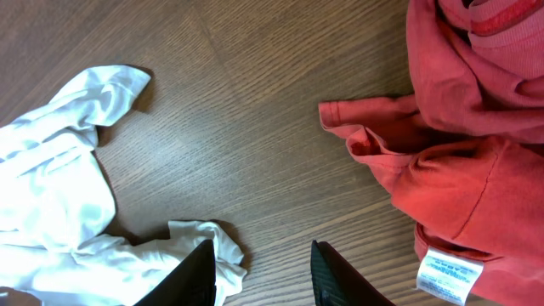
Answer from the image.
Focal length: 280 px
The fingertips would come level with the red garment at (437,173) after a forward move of 7 centimeters.
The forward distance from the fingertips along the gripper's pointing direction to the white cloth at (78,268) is 18 centimeters.
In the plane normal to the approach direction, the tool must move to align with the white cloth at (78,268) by 24 centimeters left and 21 centimeters down.
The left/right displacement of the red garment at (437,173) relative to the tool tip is 10 centimeters right.
